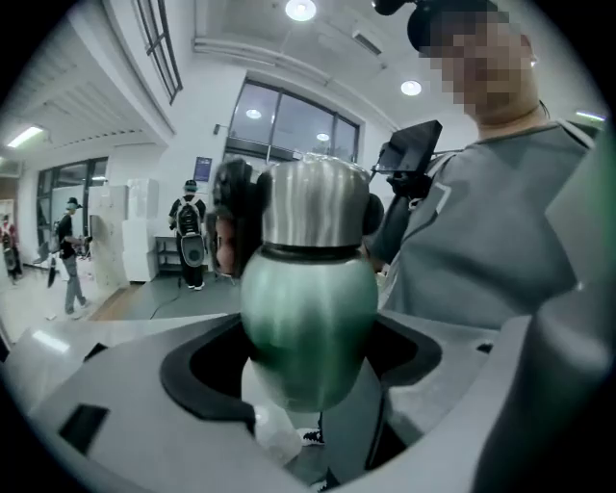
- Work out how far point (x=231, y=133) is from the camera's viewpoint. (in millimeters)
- 2375 millimeters
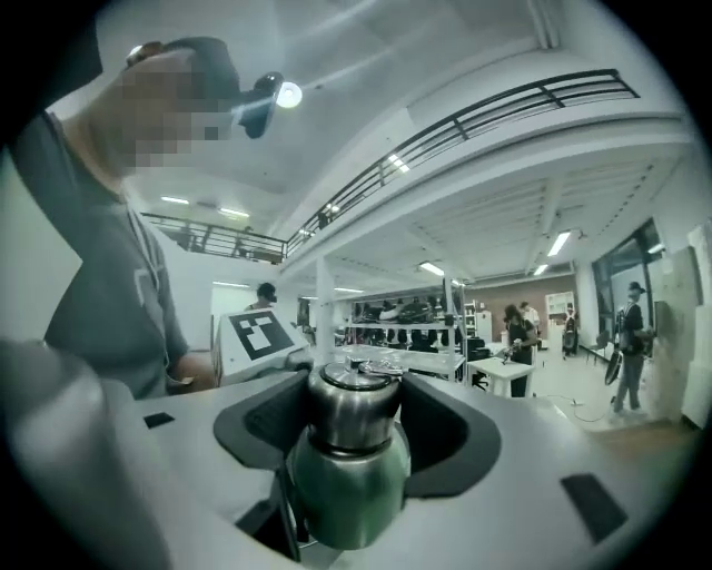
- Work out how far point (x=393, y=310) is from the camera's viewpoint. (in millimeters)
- 2021 millimeters
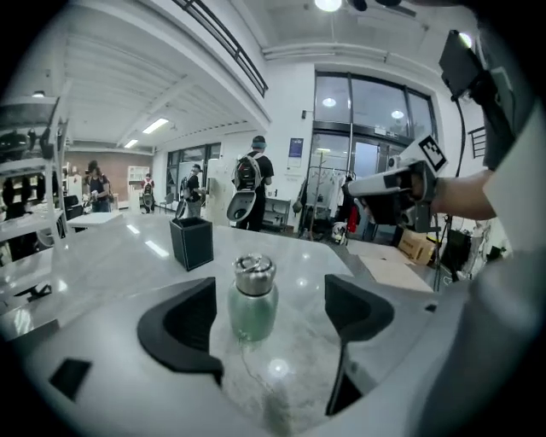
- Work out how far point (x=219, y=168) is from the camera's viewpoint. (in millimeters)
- 2926 millimeters
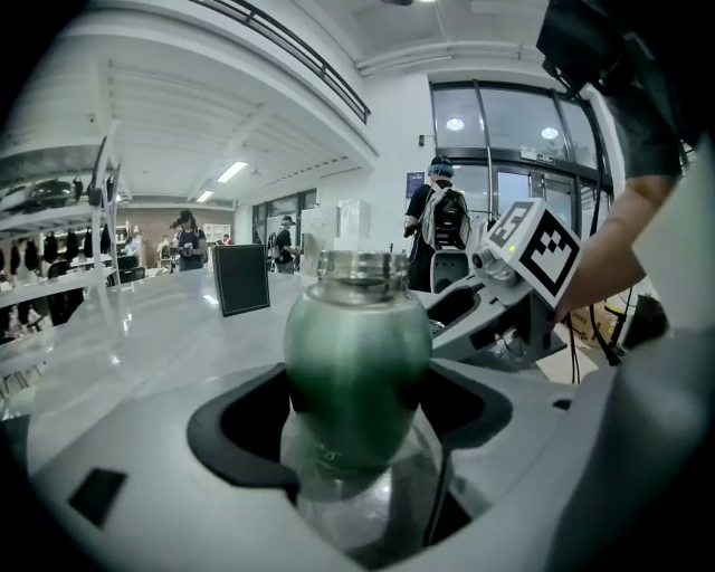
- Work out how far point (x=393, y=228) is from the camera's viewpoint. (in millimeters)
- 2796 millimeters
